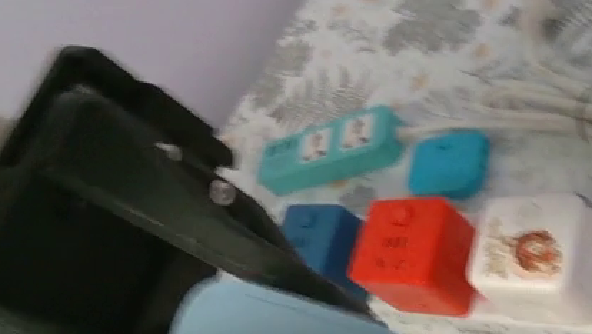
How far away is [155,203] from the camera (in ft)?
0.43

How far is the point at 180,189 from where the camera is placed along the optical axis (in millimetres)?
129

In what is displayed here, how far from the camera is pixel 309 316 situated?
0.311 ft

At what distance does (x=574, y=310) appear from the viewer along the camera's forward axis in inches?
12.51

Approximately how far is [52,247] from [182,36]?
0.68 metres

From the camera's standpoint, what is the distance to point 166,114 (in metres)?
0.18

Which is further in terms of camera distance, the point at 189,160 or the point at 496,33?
the point at 496,33

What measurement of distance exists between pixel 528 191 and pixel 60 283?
373mm

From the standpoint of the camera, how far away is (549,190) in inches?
17.16

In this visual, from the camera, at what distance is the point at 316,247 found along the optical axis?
1.414 feet

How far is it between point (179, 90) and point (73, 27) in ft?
0.49

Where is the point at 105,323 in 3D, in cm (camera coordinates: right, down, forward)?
(-5.2, 4.2, 16.3)

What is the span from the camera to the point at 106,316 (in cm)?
16.3

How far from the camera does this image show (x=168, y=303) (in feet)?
0.57

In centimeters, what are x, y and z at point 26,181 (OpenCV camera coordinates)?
(-6.3, 0.4, 14.3)

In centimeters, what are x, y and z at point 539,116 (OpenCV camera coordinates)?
(17.2, -3.5, 43.6)

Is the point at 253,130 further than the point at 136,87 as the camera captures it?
Yes

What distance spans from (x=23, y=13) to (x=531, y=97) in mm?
539

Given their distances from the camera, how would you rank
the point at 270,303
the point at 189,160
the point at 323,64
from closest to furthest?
1. the point at 270,303
2. the point at 189,160
3. the point at 323,64

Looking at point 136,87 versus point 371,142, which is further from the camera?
point 371,142

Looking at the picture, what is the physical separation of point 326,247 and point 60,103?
295 mm

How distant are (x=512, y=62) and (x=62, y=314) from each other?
0.46 meters

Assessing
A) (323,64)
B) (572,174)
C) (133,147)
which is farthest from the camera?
(323,64)
